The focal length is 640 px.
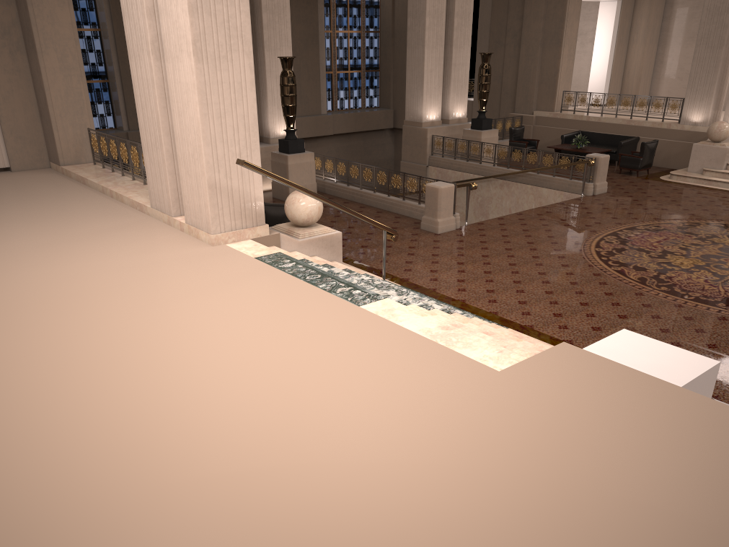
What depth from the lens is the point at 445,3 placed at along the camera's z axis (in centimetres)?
1712

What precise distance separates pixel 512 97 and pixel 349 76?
6.63 m

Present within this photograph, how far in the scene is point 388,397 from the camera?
406 centimetres

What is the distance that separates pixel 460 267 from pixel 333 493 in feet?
22.1

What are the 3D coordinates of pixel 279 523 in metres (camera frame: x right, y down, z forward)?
(-0.41, 1.20, 2.94)

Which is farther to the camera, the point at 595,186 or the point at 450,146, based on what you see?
the point at 450,146

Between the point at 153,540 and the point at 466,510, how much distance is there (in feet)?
4.91

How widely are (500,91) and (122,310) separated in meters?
18.4

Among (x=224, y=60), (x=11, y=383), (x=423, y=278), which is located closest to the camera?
(x=11, y=383)

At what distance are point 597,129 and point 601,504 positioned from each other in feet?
57.2

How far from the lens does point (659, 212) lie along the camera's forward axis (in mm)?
12717

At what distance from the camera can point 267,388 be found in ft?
13.7

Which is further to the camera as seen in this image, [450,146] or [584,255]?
[450,146]

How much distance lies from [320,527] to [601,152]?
636 inches

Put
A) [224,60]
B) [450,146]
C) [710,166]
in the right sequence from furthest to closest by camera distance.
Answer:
[450,146]
[710,166]
[224,60]

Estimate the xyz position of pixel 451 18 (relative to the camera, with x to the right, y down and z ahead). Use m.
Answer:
(2.29, -6.64, 17.52)

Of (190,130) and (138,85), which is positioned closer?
(190,130)

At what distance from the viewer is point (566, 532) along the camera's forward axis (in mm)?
2872

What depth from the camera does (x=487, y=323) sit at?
6.48 metres

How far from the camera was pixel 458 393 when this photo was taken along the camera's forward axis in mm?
4110

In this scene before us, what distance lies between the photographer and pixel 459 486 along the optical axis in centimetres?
320

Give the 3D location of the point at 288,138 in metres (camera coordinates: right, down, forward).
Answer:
(-1.57, -2.76, 13.57)

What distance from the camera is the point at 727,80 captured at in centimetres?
1651
